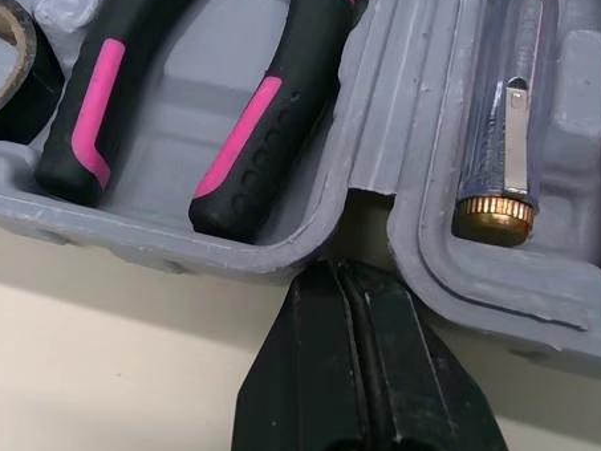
Prompt: Quick one: depth of the spot at (x=430, y=44)?
Response: 0.099 m

Prompt: depth check: the spot at (x=378, y=143) vs the spot at (x=259, y=373), which is farther
Response: The spot at (x=378, y=143)

Prompt: Not the pixel distance, the real one: how far is the spot at (x=430, y=44) from the spot at (x=378, y=143)?
Response: 0.024 m

Prompt: If I drew a straight line from the spot at (x=258, y=108) to the spot at (x=259, y=373), how long would it be?
Response: 0.052 m

Prompt: The spot at (x=98, y=303) is how far from the camera?
Response: 0.108 m

Prompt: How far does the camera sit from the spot at (x=275, y=47)?
Response: 0.113 m

Prompt: Camera-to-spot at (x=258, y=108) range?
Response: 0.099 m

Prompt: If you stretched a string from the spot at (x=98, y=303) straight to the spot at (x=118, y=247), how long would it be?
Response: 0.021 m

